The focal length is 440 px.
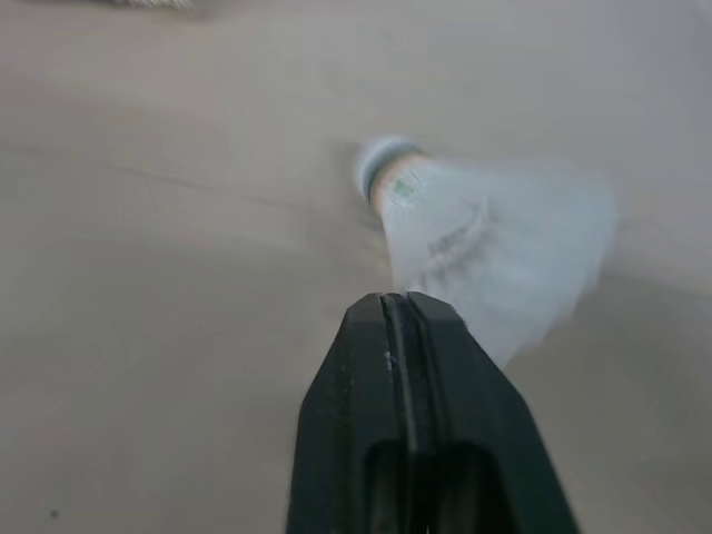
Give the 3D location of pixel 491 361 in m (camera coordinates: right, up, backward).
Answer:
(0.022, -0.015, -0.070)

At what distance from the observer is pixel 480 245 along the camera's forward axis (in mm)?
139

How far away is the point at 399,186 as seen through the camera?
14.7 cm

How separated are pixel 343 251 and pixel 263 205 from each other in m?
0.034

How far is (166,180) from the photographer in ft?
0.494

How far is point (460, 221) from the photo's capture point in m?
0.143

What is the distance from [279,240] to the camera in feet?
0.485

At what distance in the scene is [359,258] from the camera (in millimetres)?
148

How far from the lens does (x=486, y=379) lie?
0.210 ft

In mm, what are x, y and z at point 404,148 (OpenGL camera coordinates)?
(17, 42, -155)

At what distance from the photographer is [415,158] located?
0.153m

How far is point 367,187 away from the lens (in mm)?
157

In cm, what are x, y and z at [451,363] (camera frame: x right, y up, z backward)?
(1.4, -1.4, -6.4)
